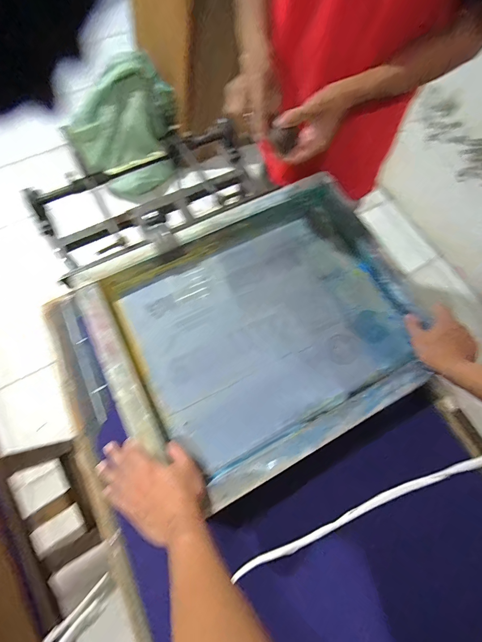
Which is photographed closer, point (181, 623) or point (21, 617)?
point (181, 623)

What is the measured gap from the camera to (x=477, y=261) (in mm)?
1426

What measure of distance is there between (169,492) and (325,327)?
0.388 metres

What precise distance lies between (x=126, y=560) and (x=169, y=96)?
1658 mm

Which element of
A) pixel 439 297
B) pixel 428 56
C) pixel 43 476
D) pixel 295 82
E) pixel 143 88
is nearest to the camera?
pixel 295 82

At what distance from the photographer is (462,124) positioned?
1302 millimetres

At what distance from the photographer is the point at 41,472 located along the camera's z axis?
1.179m

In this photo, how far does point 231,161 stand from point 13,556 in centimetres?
87.7

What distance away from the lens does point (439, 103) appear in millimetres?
1302

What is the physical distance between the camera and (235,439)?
527 millimetres

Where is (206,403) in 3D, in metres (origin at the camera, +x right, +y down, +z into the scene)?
(-0.062, 0.147, 0.560)

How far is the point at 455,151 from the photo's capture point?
1352 millimetres

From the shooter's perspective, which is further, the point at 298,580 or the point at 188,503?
the point at 298,580

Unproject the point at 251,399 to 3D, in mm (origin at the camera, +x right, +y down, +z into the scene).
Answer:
(19, 141, 561)

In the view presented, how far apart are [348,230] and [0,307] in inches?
64.50

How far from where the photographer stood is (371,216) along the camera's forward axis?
1.638m

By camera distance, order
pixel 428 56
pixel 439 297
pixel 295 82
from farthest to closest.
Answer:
pixel 439 297
pixel 428 56
pixel 295 82

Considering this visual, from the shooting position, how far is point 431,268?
5.295 ft

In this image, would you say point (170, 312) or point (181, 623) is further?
point (170, 312)

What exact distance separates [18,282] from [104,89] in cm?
99.2

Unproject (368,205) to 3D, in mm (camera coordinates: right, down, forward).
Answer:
(646, -585, 1606)

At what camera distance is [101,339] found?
0.544 meters

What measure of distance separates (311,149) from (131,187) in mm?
1280
